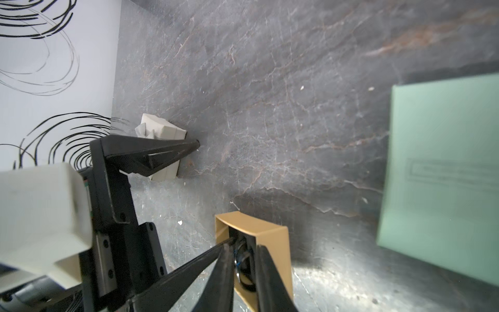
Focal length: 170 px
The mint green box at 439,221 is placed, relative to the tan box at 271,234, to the right in this shot.
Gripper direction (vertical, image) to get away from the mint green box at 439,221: down.
